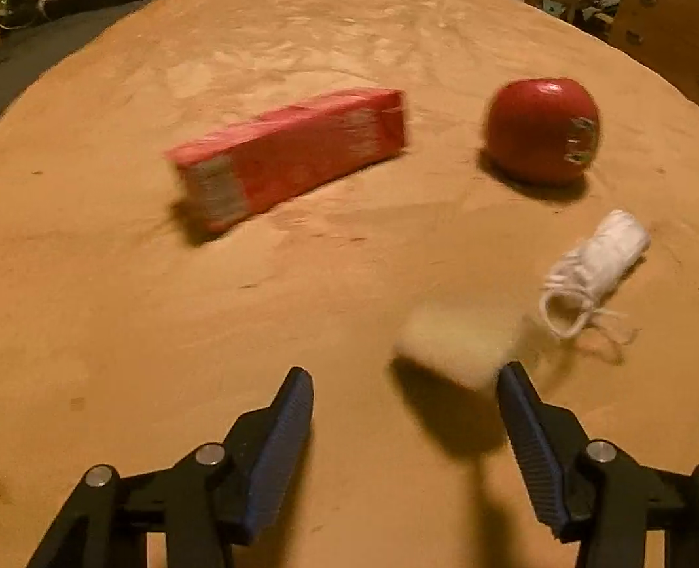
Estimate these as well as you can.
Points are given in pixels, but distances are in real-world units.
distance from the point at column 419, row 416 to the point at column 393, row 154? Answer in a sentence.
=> The distance is about 16.6 centimetres.
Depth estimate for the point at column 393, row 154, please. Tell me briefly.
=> 24.3 centimetres, roughly.
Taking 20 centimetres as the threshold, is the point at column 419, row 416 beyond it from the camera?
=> no
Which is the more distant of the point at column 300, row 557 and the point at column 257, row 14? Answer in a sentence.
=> The point at column 257, row 14, it's more distant.
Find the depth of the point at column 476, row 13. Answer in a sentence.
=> It's roughly 64.8 centimetres from the lens.
